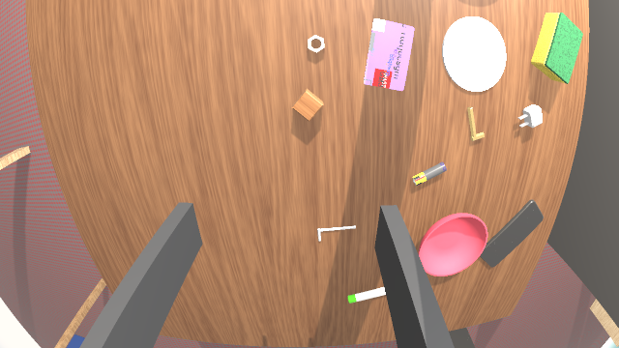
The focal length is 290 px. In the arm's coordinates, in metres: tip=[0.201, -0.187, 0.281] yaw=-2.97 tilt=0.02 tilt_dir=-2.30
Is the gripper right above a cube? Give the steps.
Cube: pixel (308, 104)
Going straight down, the gripper lands at: (303, 107)
Gap right in the picture: about 0.006 m
Gap up in the picture: about 0.003 m
Picture right, in the arm's axes = (cos(yaw), sin(yaw)) = (cos(-2.97), sin(-2.97)) = (-0.985, -0.171)
Picture up, in the arm's axes = (-sin(yaw), cos(yaw)) = (0.171, -0.985)
Move = gap right * picture right + gap up * picture up = 0.006 * (-0.985, -0.171) + 0.003 * (0.171, -0.985) = (-0.005, -0.004) m
New position = tip + move = (0.201, -0.187) + (-0.005, -0.004) = (0.196, -0.191) m
Distance to move = sqrt((-0.005)^2 + (-0.004)^2) = 0.006 m
Lined up (within 0.02 m)? 0.006 < 0.02, so yes
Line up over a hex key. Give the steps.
Hex key: pixel (331, 229)
Going straight down, the gripper lands at: (303, 107)
Gap right in the picture: about 0.038 m
Gap up in the picture: about -0.188 m
Picture right, in the arm's axes = (cos(yaw), sin(yaw)) = (cos(-2.97), sin(-2.97)) = (-0.985, -0.171)
Picture up, in the arm's axes = (-sin(yaw), cos(yaw)) = (0.171, -0.985)
Move = gap right * picture right + gap up * picture up = 0.038 * (-0.985, -0.171) + (-0.188) * (0.171, -0.985) = (-0.070, 0.179) m
New position = tip + move = (0.201, -0.187) + (-0.070, 0.179) = (0.131, -0.008) m
Distance to move = sqrt((-0.070)^2 + 0.179^2) = 0.192 m
Lined up already (within 0.02 m)? 0.192 >= 0.02, so no
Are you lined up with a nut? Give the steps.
Nut: pixel (318, 38)
Going straight down, the gripper lands at: (303, 107)
Gap right in the picture: about 0.019 m
Gap up in the picture: about 0.083 m
Picture right, in the arm's axes = (cos(yaw), sin(yaw)) = (cos(-2.97), sin(-2.97)) = (-0.985, -0.171)
Picture up, in the arm's axes = (-sin(yaw), cos(yaw)) = (0.171, -0.985)
Move = gap right * picture right + gap up * picture up = 0.019 * (-0.985, -0.171) + 0.083 * (0.171, -0.985) = (-0.005, -0.085) m
New position = tip + move = (0.201, -0.187) + (-0.005, -0.085) = (0.196, -0.272) m
Distance to move = sqrt((-0.005)^2 + (-0.085)^2) = 0.085 m
Lined up (within 0.02 m)? 0.085 >= 0.02, so no
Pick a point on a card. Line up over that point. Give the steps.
Card: pixel (389, 54)
Going straight down, the gripper lands at: (303, 107)
Gap right in the picture: about 0.107 m
Gap up in the picture: about 0.066 m
Picture right, in the arm's axes = (cos(yaw), sin(yaw)) = (cos(-2.97), sin(-2.97)) = (-0.985, -0.171)
Picture up, in the arm's axes = (-sin(yaw), cos(yaw)) = (0.171, -0.985)
Move = gap right * picture right + gap up * picture up = 0.107 * (-0.985, -0.171) + 0.066 * (0.171, -0.985) = (-0.094, -0.083) m
New position = tip + move = (0.201, -0.187) + (-0.094, -0.083) = (0.107, -0.270) m
Distance to move = sqrt((-0.094)^2 + (-0.083)^2) = 0.125 m
Lined up already (within 0.02 m)? 0.125 >= 0.02, so no
